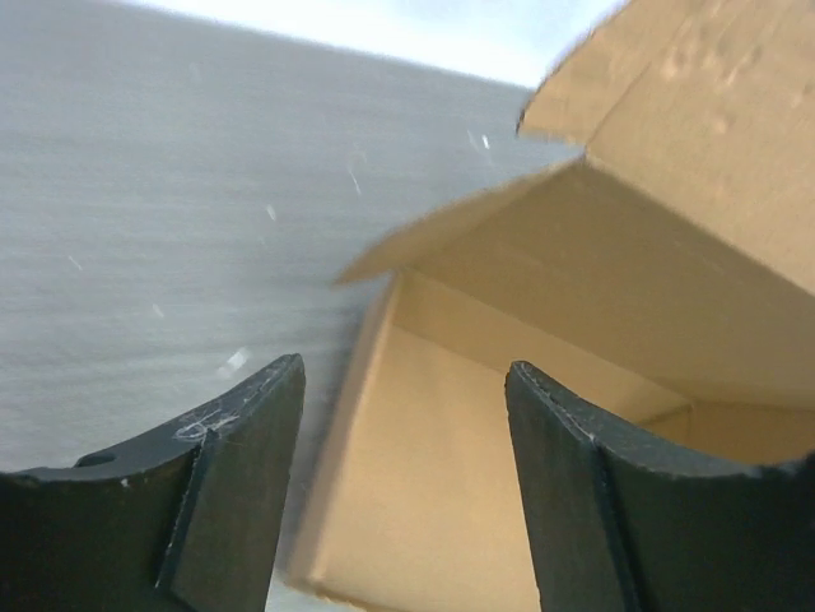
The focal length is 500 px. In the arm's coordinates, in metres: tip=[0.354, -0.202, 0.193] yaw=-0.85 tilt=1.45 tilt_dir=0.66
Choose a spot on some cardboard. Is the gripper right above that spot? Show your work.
Cardboard: at (643, 268)
Where the gripper would land: (274, 483)
Offset right in the image ≈ 0.100 m
Offset up in the image ≈ 0.056 m
Image right, in the arm's axes = (cos(yaw), sin(yaw)) = (cos(-0.85), sin(-0.85)) = (0.660, -0.751)
Image up, in the arm's axes = (-sin(yaw), cos(yaw)) = (0.751, 0.660)
Move = offset right × image right + offset up × image up = 0.100 × (0.660, -0.751) + 0.056 × (0.751, 0.660) = (0.108, -0.038) m
Goal = tip + move = (0.354, -0.202) + (0.108, -0.038) = (0.462, -0.240) m
Distance to move = √(0.108² + (-0.038)²) = 0.114 m
Lined up (within 0.02 m)? 0.114 ≥ 0.02, so no
